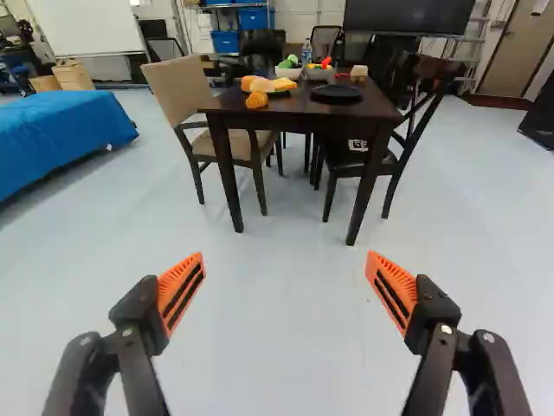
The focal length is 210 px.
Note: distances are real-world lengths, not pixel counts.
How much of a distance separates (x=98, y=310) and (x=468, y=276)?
1866mm

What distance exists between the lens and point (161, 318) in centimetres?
11.9

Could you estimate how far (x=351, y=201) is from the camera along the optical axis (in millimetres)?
1526

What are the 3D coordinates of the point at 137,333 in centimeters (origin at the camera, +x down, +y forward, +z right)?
(5.9, 10.3, -7.4)

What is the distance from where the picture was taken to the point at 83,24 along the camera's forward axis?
352.6cm

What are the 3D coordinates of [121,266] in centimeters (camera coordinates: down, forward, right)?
(27.7, 113.5, -90.5)

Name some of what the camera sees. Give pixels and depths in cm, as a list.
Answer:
- tan chair (180, 87): 108.4 cm
- black plate (336, 94): 93.7 cm
- floor (281, 320): 93.5 cm
- dark table (299, 106): 84.8 cm

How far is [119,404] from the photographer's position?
2.380 feet

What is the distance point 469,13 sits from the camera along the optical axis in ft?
8.275

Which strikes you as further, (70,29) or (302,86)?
(70,29)

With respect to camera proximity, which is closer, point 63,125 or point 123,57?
point 63,125

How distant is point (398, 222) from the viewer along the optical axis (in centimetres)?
137.7

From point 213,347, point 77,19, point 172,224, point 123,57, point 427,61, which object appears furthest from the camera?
point 123,57

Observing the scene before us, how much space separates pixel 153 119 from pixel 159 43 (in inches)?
36.22

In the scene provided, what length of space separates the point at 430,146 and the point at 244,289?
243.4 cm

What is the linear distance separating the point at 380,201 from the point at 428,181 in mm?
564

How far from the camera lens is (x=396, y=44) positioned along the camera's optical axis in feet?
9.998

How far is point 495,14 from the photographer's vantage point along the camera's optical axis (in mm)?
3131
